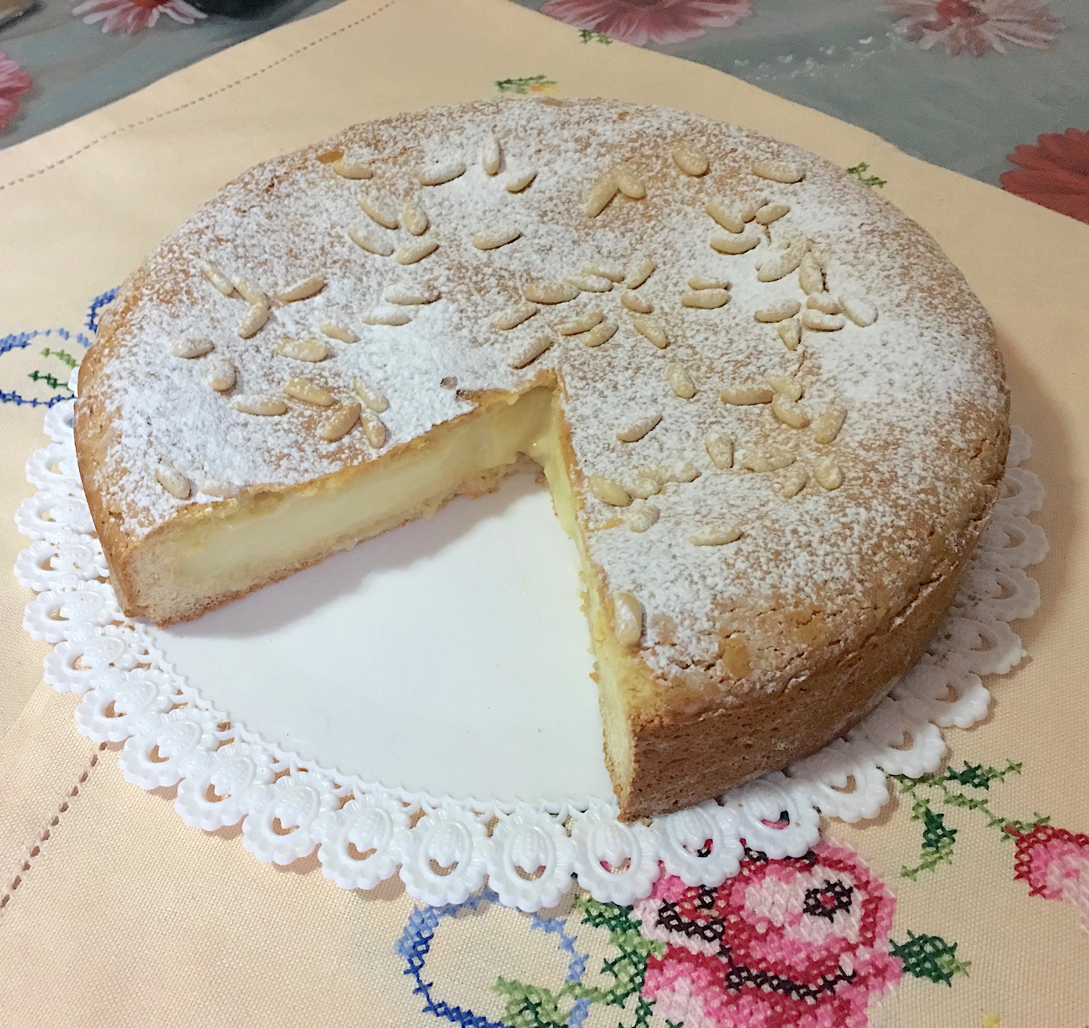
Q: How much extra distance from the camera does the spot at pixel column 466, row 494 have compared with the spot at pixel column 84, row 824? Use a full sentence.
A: How much farther the spot at pixel column 466, row 494 is than the spot at pixel column 84, row 824 from the camera: 0.068 m.
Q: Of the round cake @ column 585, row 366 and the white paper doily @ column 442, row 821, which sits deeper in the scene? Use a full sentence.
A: Of the round cake @ column 585, row 366 and the white paper doily @ column 442, row 821, the camera is farther from the round cake.
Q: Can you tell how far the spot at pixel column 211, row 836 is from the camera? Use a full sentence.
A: The range from the camera to the spot at pixel column 211, row 836 is 0.364 m.
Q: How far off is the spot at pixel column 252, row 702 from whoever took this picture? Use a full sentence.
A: Judging by eye, the spot at pixel column 252, row 702 is 0.382 m from the camera.
